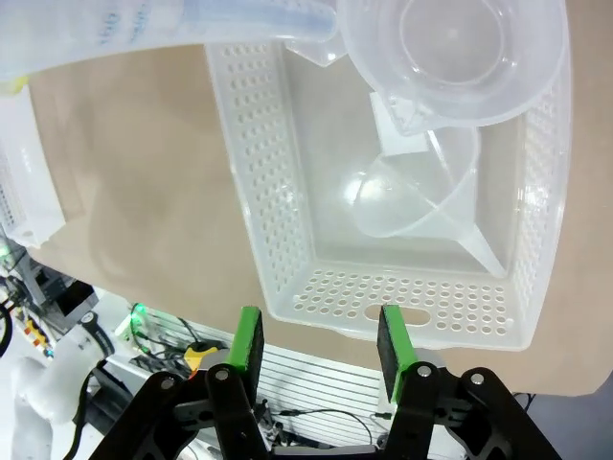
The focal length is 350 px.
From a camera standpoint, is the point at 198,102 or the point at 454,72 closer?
the point at 454,72

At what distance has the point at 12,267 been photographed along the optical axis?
1.27 metres

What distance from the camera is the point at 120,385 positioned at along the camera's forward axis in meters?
2.10

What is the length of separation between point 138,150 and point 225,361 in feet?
1.12

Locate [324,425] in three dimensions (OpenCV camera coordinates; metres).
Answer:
(0.040, 0.460, 0.755)

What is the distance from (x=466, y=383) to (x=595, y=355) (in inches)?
12.68

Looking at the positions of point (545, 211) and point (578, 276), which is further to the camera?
point (578, 276)

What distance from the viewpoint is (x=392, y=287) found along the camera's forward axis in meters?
0.29

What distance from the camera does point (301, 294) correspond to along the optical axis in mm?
304

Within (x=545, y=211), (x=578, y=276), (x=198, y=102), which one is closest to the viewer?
(x=545, y=211)

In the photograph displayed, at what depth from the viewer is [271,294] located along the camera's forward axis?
0.932ft

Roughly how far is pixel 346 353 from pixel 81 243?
1.603 ft

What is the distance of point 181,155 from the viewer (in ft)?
1.14

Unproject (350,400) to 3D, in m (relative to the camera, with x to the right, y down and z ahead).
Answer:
(0.088, 0.342, 0.662)

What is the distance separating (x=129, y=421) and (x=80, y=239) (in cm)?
57.5

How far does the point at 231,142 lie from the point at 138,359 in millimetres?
971

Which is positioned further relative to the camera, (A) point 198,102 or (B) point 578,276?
(A) point 198,102

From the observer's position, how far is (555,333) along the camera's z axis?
0.900ft

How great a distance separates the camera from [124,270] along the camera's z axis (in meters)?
0.50

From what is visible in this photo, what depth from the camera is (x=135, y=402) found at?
0.09 meters

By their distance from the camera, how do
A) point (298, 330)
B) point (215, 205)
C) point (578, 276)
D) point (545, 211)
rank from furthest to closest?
point (298, 330), point (215, 205), point (578, 276), point (545, 211)

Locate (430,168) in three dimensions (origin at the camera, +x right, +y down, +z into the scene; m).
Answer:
(0.097, -0.053, 0.259)

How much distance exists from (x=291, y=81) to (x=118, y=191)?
0.962ft
